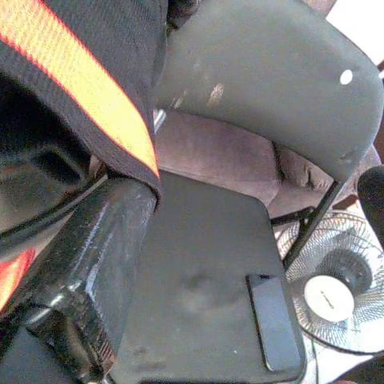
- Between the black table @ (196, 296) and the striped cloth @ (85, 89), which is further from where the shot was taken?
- The black table
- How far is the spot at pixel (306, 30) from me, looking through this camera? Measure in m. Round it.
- Approximately 0.46 metres
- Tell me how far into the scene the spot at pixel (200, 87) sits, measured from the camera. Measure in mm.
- Approximately 447 millimetres
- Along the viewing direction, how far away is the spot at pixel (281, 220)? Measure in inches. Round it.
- Approximately 31 inches
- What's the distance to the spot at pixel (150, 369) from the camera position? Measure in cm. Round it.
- Approximately 44 centimetres
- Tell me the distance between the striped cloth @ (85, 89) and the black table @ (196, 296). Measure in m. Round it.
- Approximately 0.49 metres
